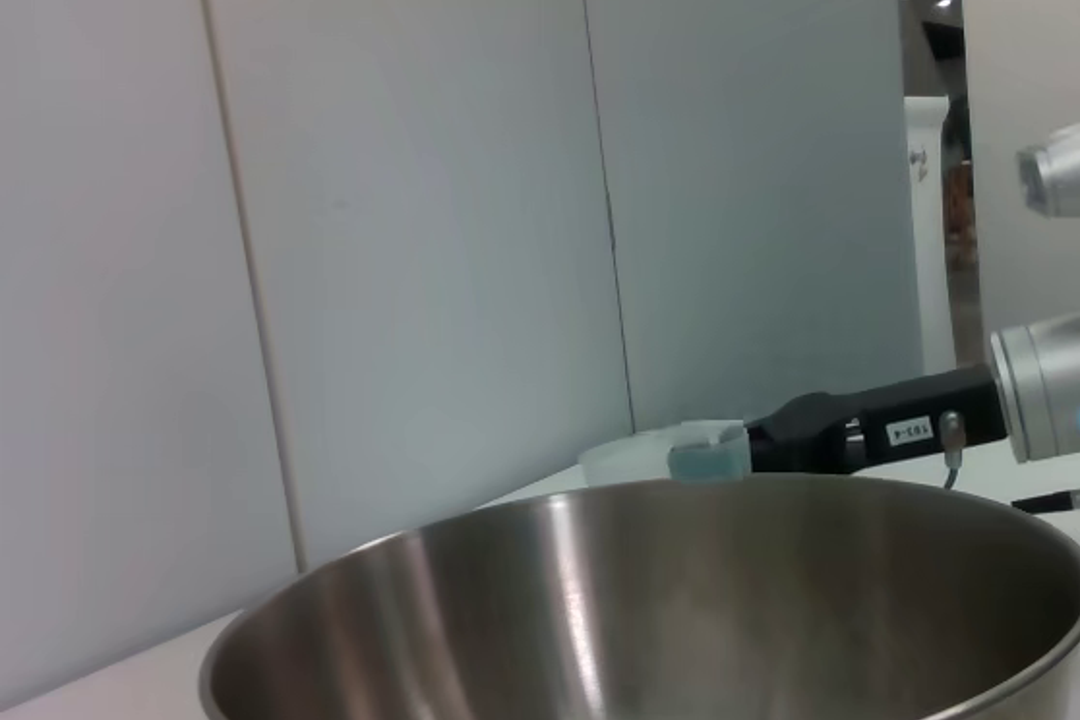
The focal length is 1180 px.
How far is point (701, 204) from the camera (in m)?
1.058
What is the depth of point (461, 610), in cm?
38.1
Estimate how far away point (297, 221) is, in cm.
68.4
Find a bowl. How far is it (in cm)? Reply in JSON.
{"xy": [639, 676], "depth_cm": 39.9}
